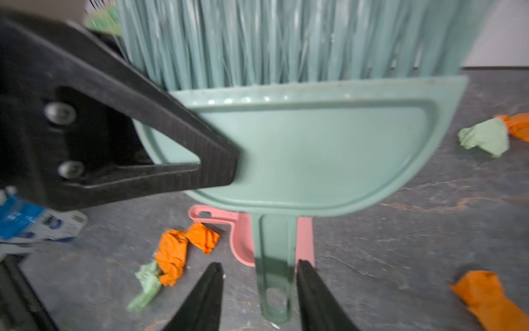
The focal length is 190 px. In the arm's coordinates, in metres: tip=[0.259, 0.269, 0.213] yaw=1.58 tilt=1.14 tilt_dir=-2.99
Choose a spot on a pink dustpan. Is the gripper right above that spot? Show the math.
Pink dustpan: pixel (241, 242)
Spot straight below the gripper: (263, 274)
Error right in the image ~ -0.089 m
Error up in the image ~ 0.075 m
Image right, in the arm's axes = (cos(yaw), sin(yaw)) = (cos(1.58), sin(1.58)) = (-0.009, 1.000)
Image up, in the arm's axes = (-sin(yaw), cos(yaw)) = (-1.000, -0.009)
Move = error right * image right + error up * image up = -0.089 * (-0.009, 1.000) + 0.075 * (-1.000, -0.009) = (-0.074, -0.090) m
Target = tip + move = (0.259, 0.269) + (-0.074, -0.090) = (0.185, 0.179) m
Distance to move = sqrt((-0.074)**2 + (-0.090)**2) = 0.117 m
Lined up (within 0.02 m)? 0.117 >= 0.02, so no
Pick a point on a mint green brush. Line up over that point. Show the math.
Mint green brush: pixel (296, 75)
Spot straight below the gripper: (263, 274)
Error right in the image ~ 0.035 m
Error up in the image ~ 0.043 m
Image right, in the arm's axes = (cos(yaw), sin(yaw)) = (cos(1.58), sin(1.58)) = (-0.009, 1.000)
Image up, in the arm's axes = (-sin(yaw), cos(yaw)) = (-1.000, -0.009)
Move = error right * image right + error up * image up = 0.035 * (-0.009, 1.000) + 0.043 * (-1.000, -0.009) = (-0.043, 0.035) m
Target = tip + move = (0.259, 0.269) + (-0.043, 0.035) = (0.216, 0.304) m
Distance to move = sqrt((-0.043)**2 + 0.035**2) = 0.055 m
Lined up before moving (within 0.02 m)? 0.055 >= 0.02, so no
